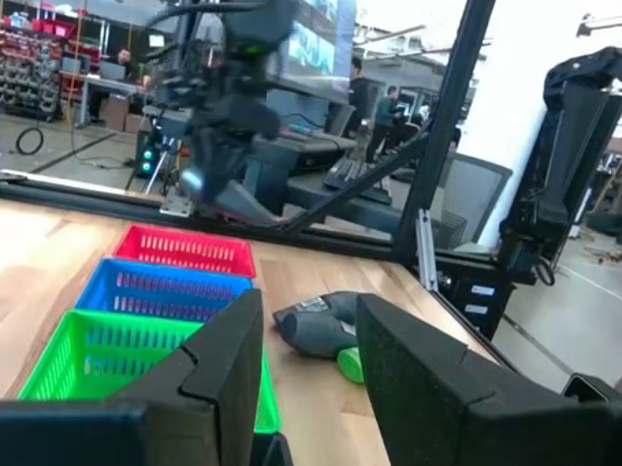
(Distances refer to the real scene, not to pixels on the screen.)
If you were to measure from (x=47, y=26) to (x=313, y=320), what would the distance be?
4474 mm

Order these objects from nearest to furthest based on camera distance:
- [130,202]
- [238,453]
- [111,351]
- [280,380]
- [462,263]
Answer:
1. [238,453]
2. [111,351]
3. [280,380]
4. [130,202]
5. [462,263]

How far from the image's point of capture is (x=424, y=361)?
0.072 meters

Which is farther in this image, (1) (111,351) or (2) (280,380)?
(2) (280,380)

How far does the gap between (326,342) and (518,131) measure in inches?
120.45

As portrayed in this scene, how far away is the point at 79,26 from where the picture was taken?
3.776m

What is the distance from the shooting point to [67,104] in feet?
13.143

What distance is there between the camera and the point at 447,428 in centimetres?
6.5

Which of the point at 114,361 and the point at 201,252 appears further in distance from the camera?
the point at 201,252

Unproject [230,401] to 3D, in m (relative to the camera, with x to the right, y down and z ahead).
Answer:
(-0.012, 0.025, 0.065)

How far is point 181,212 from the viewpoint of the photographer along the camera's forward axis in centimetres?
79.1

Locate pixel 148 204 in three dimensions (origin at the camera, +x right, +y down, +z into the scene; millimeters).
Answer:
(-295, -52, 779)

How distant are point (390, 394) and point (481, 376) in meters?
0.023

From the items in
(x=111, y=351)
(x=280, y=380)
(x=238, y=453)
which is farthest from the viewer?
(x=280, y=380)

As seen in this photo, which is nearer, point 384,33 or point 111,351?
point 111,351

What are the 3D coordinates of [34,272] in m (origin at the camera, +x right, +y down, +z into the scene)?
(-0.320, 0.046, 0.484)

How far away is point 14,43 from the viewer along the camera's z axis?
12.171 feet

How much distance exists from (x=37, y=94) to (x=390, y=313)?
4.749 metres

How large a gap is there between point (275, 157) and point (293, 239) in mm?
258

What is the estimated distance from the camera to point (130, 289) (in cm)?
39.5

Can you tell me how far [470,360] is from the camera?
7.3cm

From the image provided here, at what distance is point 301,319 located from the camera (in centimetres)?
47.0
